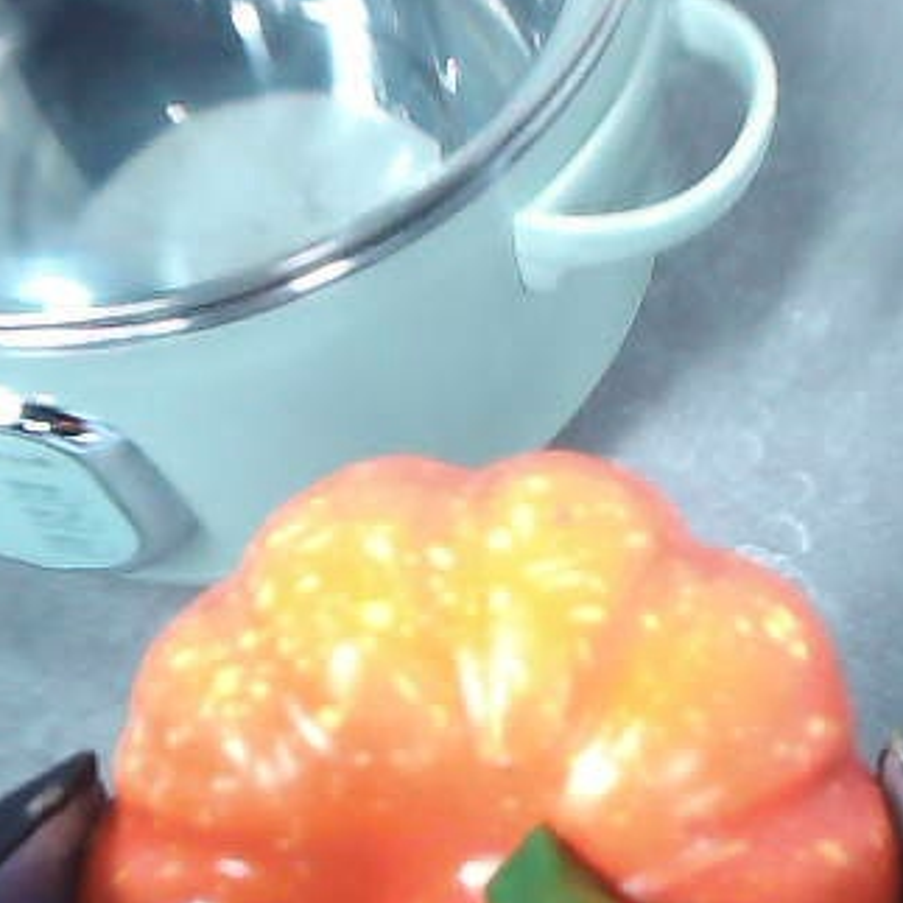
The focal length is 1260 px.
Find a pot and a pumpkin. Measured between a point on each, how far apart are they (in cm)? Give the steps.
Pot: at (219, 297), depth: about 24.1 cm
Pumpkin: at (479, 800), depth: about 10.5 cm
Gap across the image: about 8.6 cm
Depth gap = 24.1 - 10.5 = 13.6 cm
Total distance = sqrt(gap across the image^2 + depth gap^2) = sqrt(8.6^2 + 13.6^2) = 16.1 cm
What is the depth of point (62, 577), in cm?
37.6
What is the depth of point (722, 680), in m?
0.108
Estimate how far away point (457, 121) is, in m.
0.393
